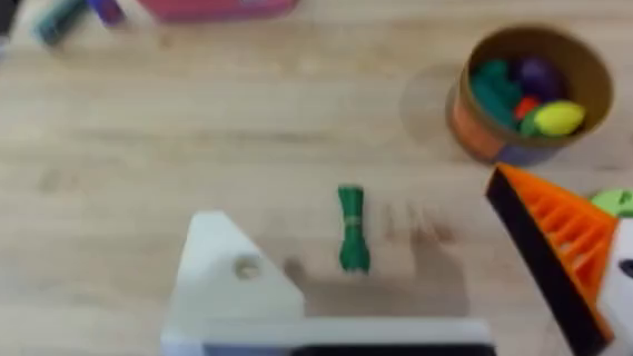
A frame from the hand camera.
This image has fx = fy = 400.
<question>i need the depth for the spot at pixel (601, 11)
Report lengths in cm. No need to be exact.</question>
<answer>59 cm.</answer>
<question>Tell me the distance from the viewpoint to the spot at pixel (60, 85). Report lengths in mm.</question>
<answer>569 mm.</answer>
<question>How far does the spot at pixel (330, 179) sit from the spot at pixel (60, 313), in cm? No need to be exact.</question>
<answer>34 cm.</answer>
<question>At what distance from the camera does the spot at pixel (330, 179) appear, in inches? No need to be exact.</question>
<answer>20 in.</answer>
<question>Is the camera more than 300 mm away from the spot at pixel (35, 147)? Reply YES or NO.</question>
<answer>YES.</answer>
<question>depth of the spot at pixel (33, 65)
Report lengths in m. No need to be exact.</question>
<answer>0.59 m.</answer>
